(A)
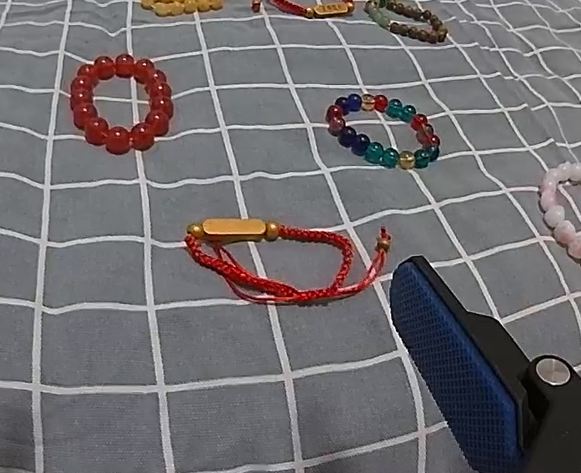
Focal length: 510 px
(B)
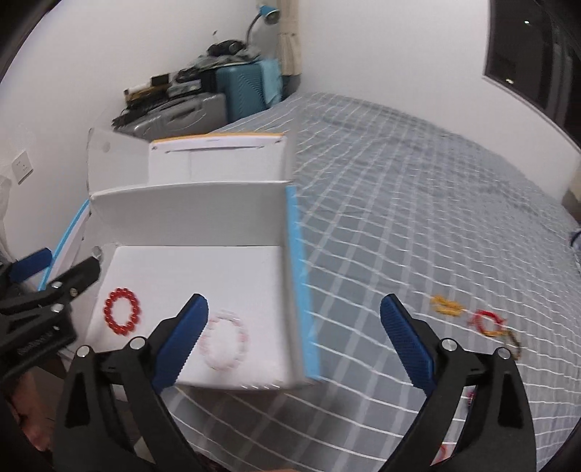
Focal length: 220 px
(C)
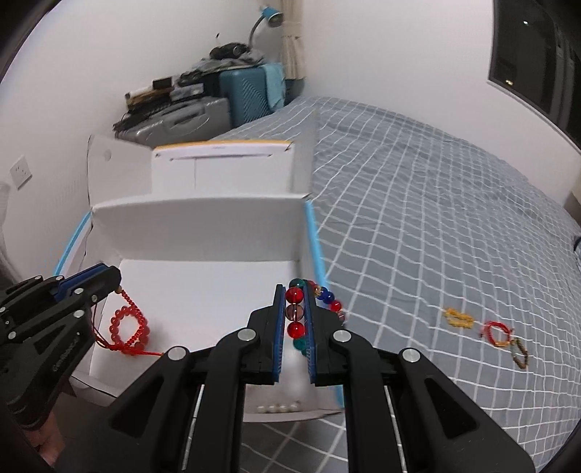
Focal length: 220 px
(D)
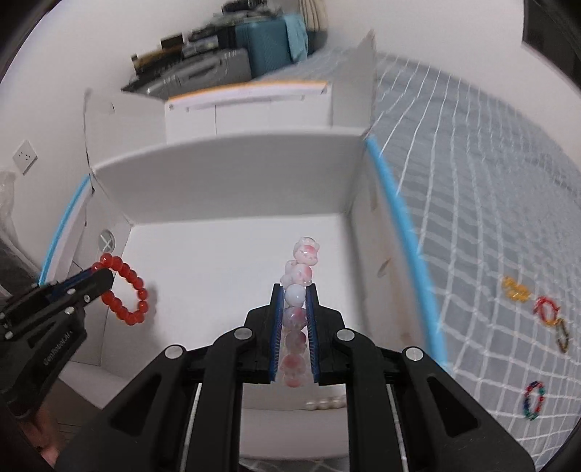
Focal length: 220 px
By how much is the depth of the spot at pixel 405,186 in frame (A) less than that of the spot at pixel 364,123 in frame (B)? 548 mm
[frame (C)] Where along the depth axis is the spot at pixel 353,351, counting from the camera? Approximately 68 mm
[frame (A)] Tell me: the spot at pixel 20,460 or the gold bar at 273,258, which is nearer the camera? The spot at pixel 20,460
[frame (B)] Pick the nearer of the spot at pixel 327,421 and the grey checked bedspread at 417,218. The spot at pixel 327,421
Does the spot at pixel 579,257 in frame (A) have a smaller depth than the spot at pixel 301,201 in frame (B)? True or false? True
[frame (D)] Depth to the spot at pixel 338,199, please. Approximately 257 mm
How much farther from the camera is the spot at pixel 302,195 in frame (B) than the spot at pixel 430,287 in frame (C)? 143 mm
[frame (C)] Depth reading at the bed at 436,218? Approximately 470 mm
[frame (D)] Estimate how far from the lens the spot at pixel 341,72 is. Approximately 278 mm
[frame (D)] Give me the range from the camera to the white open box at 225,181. Approximately 230 mm
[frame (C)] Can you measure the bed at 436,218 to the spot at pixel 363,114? Approximately 677 mm
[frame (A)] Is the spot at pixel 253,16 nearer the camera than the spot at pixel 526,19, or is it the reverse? The spot at pixel 253,16
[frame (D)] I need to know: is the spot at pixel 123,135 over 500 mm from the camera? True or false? False
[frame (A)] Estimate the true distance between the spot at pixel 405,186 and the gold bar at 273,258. Approximately 86 mm
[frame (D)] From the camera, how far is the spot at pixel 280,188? Approximately 241 mm
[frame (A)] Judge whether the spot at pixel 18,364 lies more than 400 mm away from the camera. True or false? False
